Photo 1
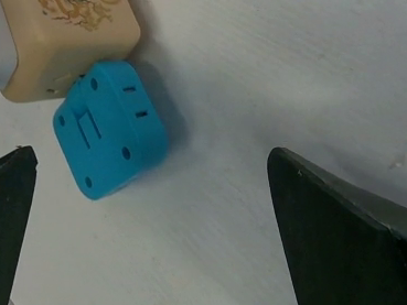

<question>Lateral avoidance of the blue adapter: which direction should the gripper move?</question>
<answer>Right</answer>
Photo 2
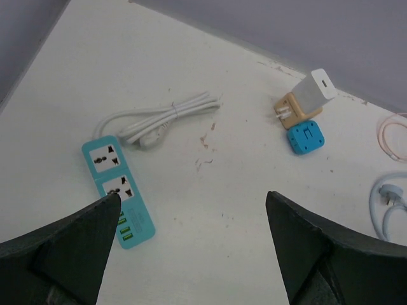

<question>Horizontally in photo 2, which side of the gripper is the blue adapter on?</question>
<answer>Right</answer>
